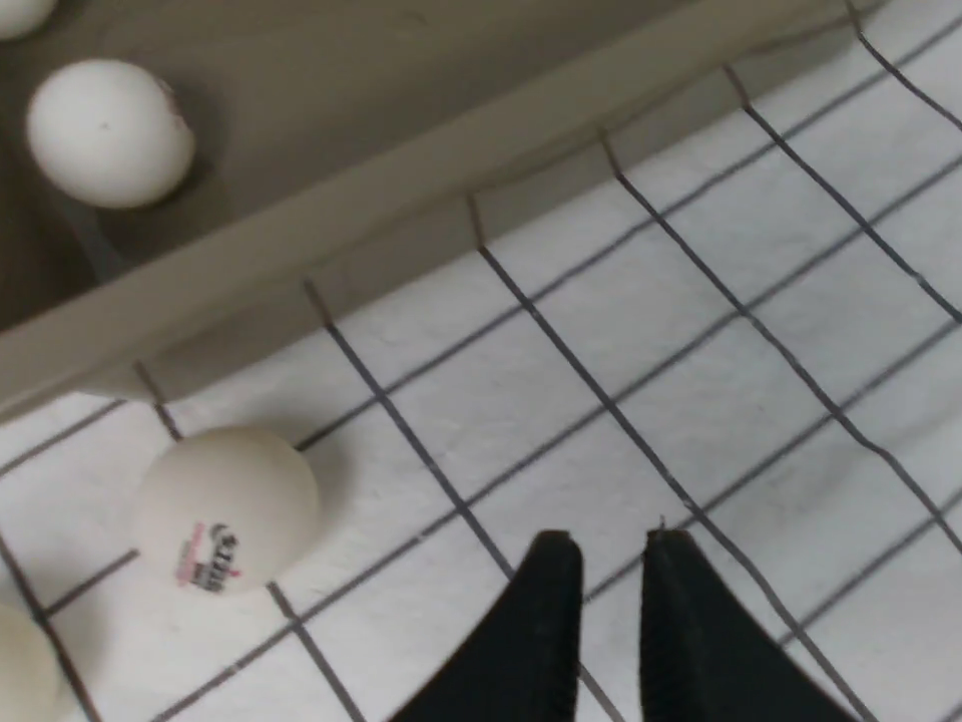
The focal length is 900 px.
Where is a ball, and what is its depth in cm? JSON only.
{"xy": [108, 133], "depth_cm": 22.8}
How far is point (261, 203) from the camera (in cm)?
26.3
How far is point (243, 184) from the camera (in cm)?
26.5
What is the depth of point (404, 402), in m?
0.244
